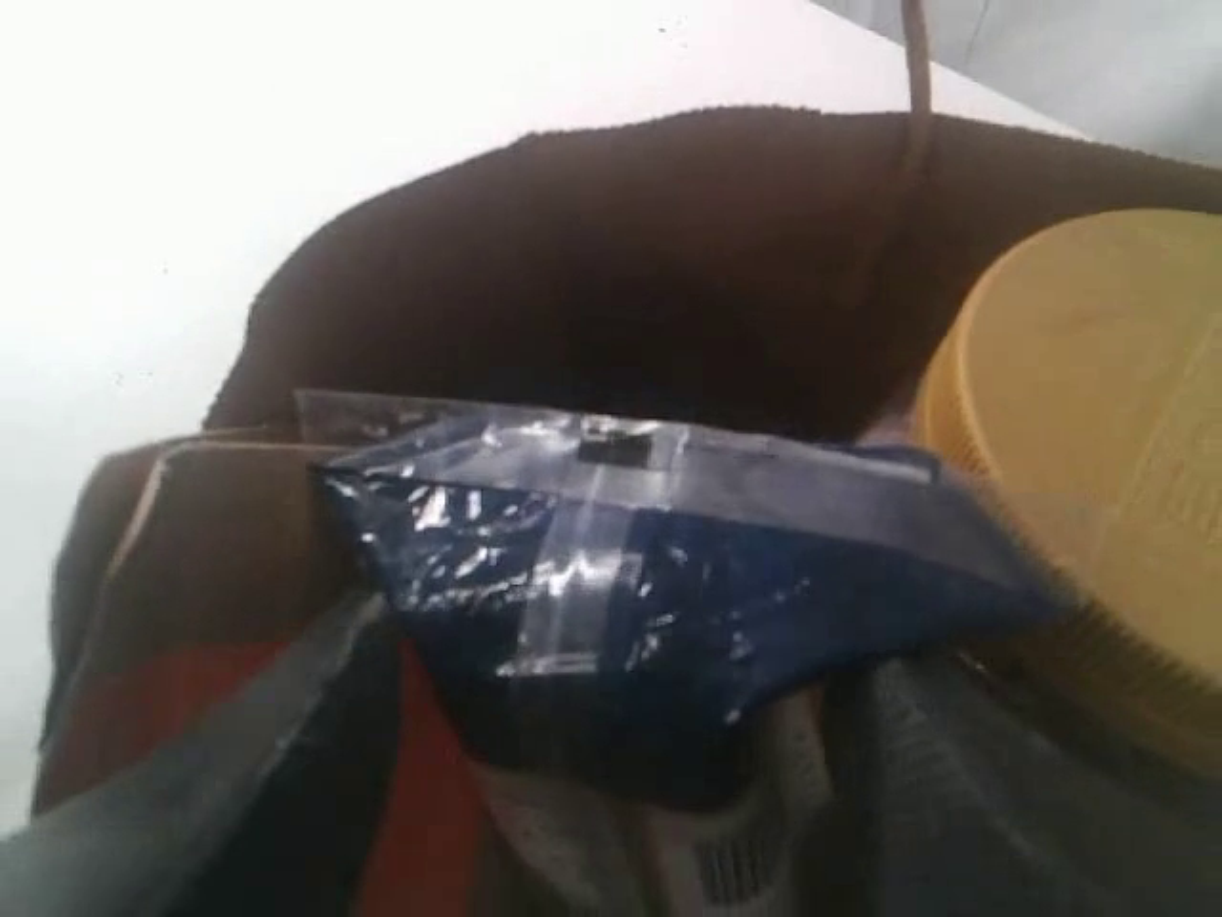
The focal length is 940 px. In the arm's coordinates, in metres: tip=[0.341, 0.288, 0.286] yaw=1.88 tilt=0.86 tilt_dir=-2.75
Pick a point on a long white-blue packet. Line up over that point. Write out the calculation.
Long white-blue packet: pixel (631, 554)
Going straight down, the gripper lands at: (621, 681)
Offset right in the image ~ 0.003 m
Offset up in the image ~ 0.009 m
Image right, in the arm's axes = (cos(yaw), sin(yaw)) = (cos(1.88), sin(1.88)) = (-0.304, 0.953)
Image up, in the arm's axes = (-sin(yaw), cos(yaw)) = (-0.953, -0.304)
Move = offset right * image right + offset up * image up = 0.003 * (-0.304, 0.953) + 0.009 * (-0.953, -0.304) = (-0.009, 0.000) m
Goal = tip + move = (0.341, 0.288) + (-0.009, 0.000) = (0.332, 0.288) m
Length of the move = sqrt((-0.009)**2 + 0.000**2) = 0.009 m
Lined up before moving (within 0.02 m)? 0.009 < 0.02, so yes
